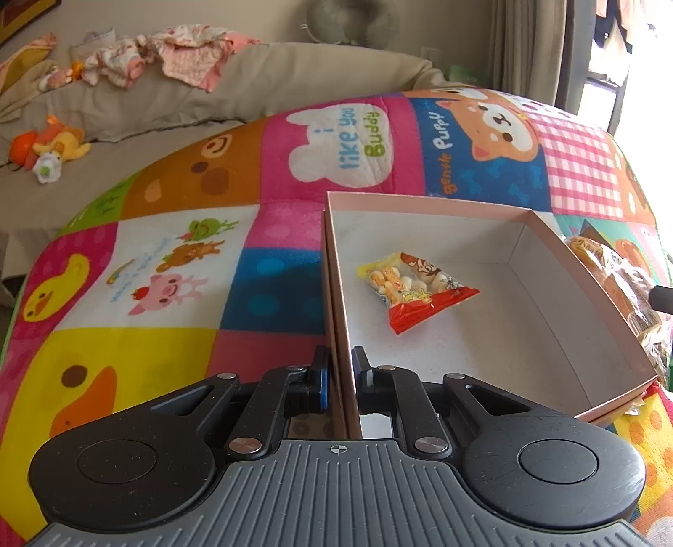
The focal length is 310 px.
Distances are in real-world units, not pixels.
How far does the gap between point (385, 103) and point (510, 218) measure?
0.258 meters

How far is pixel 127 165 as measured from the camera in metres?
0.651

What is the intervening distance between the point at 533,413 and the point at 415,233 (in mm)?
195

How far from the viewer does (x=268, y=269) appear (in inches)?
10.16

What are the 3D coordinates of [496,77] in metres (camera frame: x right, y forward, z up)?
(0.520, 0.774, 0.653)

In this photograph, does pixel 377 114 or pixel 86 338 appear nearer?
pixel 86 338

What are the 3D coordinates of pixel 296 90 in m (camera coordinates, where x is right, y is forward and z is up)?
(-0.123, 0.846, 0.582)

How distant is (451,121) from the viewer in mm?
371

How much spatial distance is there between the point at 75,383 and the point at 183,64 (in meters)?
1.025

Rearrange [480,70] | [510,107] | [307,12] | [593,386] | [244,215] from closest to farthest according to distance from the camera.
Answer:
1. [593,386]
2. [244,215]
3. [510,107]
4. [307,12]
5. [480,70]

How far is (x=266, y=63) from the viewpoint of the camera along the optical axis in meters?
0.799

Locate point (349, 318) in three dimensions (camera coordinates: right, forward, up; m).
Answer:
(0.009, 0.219, -0.028)

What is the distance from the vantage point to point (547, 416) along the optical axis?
0.200 ft

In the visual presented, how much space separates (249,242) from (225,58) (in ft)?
2.834

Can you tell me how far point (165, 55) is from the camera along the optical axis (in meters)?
0.709

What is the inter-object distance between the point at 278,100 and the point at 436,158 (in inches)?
28.15

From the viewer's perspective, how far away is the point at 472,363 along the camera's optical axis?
0.191m

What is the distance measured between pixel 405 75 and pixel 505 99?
0.518 m

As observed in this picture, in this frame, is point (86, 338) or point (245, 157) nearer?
point (86, 338)

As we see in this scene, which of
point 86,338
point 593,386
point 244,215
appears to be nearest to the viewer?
point 593,386

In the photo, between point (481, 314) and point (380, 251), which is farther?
point (380, 251)

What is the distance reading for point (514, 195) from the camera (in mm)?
365

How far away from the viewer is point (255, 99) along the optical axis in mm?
859
